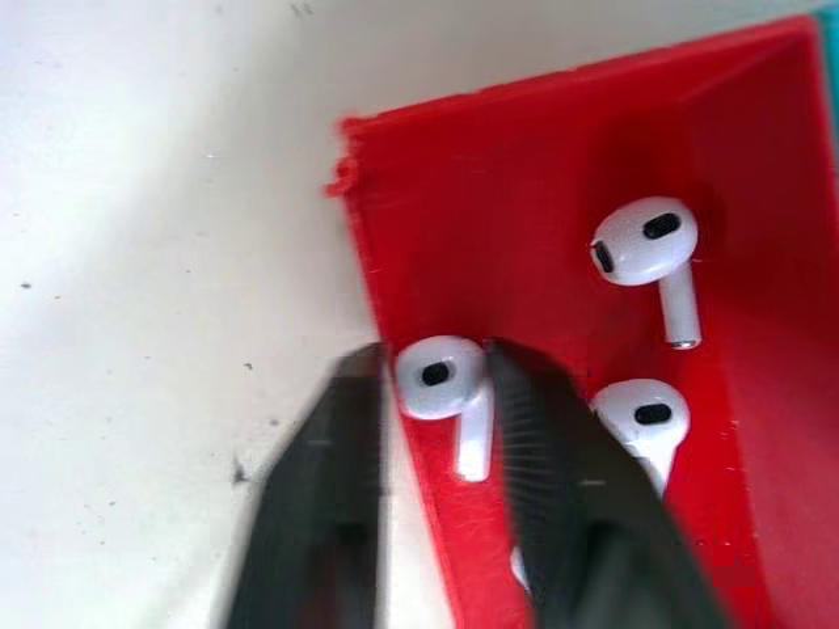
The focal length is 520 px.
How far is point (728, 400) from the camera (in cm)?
11.3
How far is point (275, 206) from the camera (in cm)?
10.6
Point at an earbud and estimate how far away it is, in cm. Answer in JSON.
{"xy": [645, 241], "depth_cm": 9.4}
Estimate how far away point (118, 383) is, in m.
0.113
